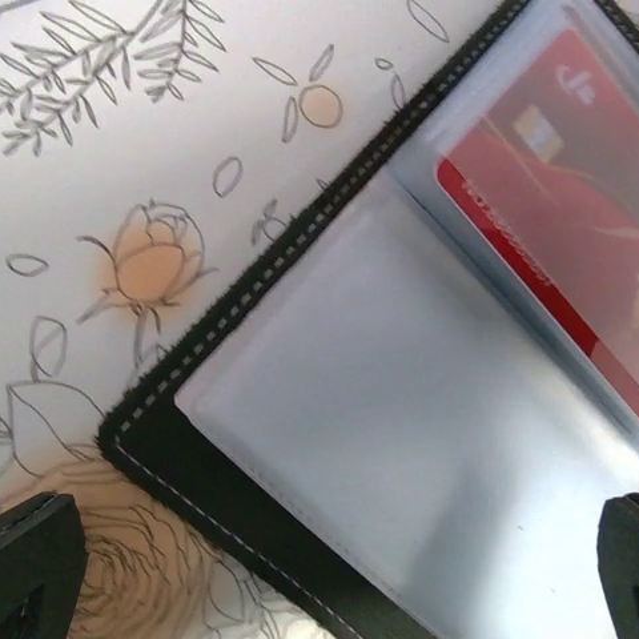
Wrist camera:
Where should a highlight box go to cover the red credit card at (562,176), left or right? right
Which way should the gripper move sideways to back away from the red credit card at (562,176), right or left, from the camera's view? left
